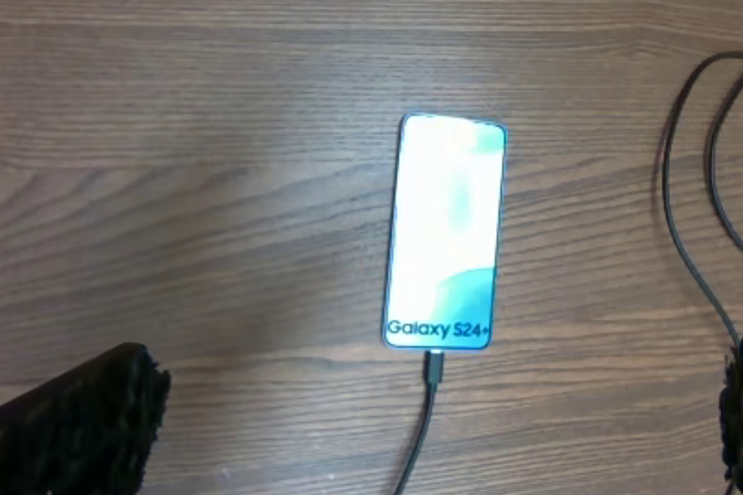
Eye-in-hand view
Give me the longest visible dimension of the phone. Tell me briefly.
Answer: 6.2 inches or so.
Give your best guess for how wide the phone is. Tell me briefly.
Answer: Around 2.9 inches, I'd say.
